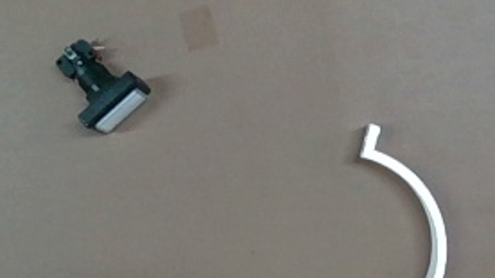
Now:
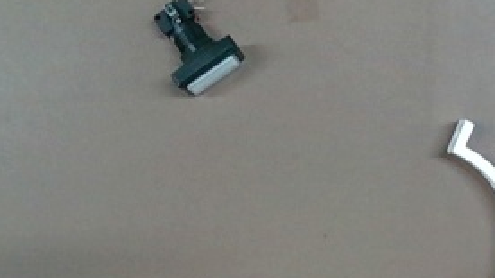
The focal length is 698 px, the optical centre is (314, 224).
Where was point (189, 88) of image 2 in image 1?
[98, 127]
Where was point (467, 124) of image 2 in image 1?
[373, 128]
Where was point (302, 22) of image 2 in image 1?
[201, 49]
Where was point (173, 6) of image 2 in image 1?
[72, 49]
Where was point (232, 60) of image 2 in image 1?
[136, 94]
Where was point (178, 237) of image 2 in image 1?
[109, 273]
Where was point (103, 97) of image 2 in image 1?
[17, 146]
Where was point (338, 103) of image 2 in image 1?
[247, 123]
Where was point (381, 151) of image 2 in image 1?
[295, 164]
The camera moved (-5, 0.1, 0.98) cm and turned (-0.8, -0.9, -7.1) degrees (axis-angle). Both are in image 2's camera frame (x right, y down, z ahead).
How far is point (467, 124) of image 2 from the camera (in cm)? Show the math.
In image 1: (373, 128)
Lens distortion: small
Corrected for the turn = (373, 128) rotated by (0.8, 0.9, 7.1) degrees = (396, 127)
Parallax in x = 396 - 467 = -71 px
Pixels from centre = 396 - 314 = 82 px
Depth = (focal length * move right - pixels from centre * move ahead) / parallax = (698 * (-5) - 82 * 0.98) / (-71) = (-3490 - 80.36) / (-71) = -3570.36 / (-71) = 50.3 cm
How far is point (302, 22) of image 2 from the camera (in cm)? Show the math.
In image 1: (201, 49)
Lens distortion: small
Corrected for the turn = (201, 49) rotated by (0.8, 0.9, 7.1) degrees = (235, 27)
Parallax in x = 235 - 302 = -67 px
Pixels from centre = 235 - 314 = -79 px
Depth = (focal length * move right - pixels from centre * move ahead) / parallax = (698 * (-5) - (-79) * 0.98) / (-67) = (-3490 - (-77.42)) / (-67) = -3412.58 / (-67) = 50.9 cm
